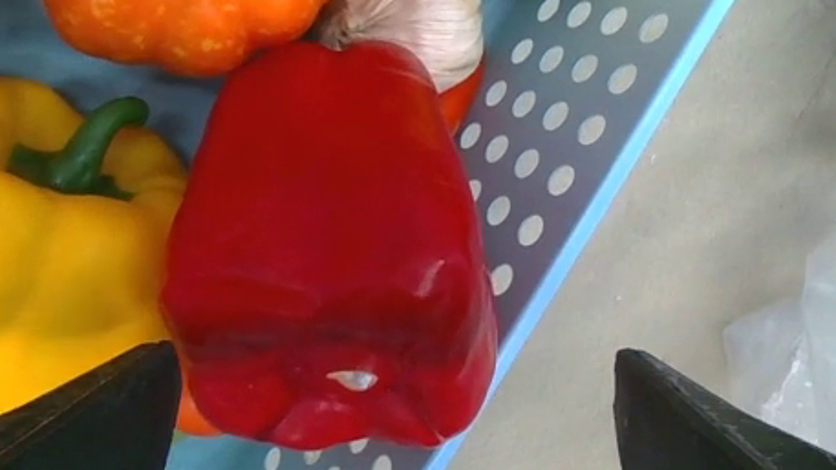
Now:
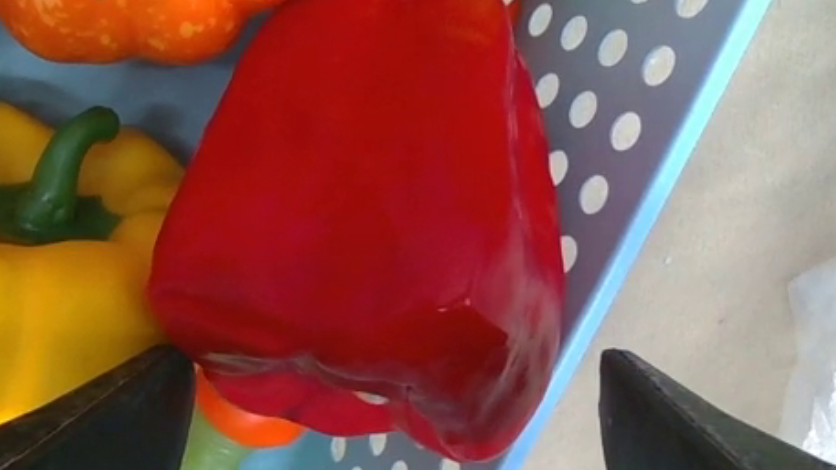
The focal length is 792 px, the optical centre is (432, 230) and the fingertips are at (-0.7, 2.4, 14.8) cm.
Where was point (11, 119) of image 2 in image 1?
[48, 98]
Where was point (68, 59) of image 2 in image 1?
[99, 53]
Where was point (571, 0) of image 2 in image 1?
[523, 79]
